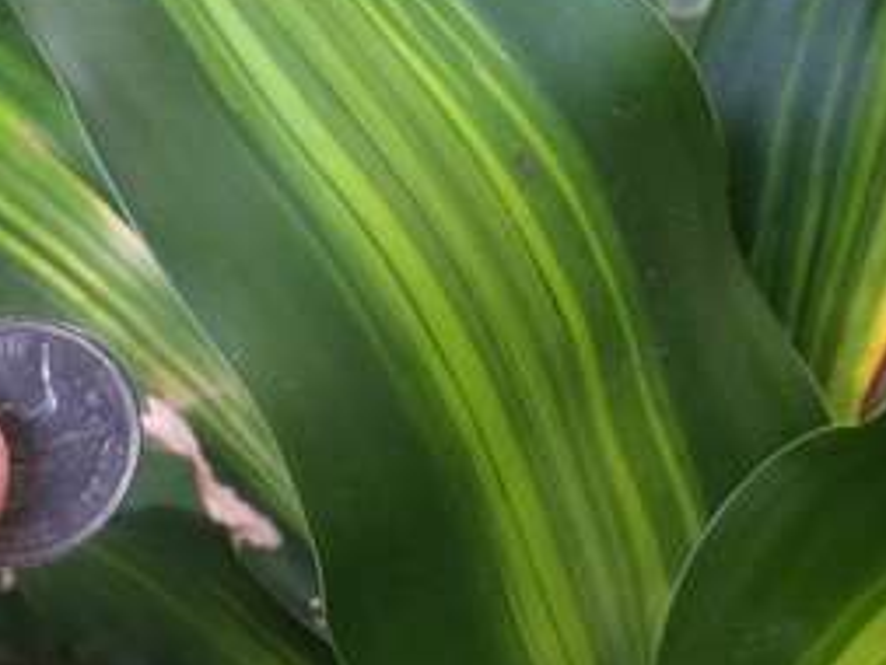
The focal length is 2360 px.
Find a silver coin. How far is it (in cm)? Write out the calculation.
Location: (47, 428)
Edges: (8, 320), (82, 540)
Size in the image = √((82 - 8)² + (540 - 320)²) = 232 px
True size ≈ 2.5 cm
Distance = focal length × true size / size in the image = 2360 × 2.5 / 232 = 25.4 cm
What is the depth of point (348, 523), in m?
0.248
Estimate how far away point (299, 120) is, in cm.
25.7
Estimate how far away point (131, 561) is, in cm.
30.8
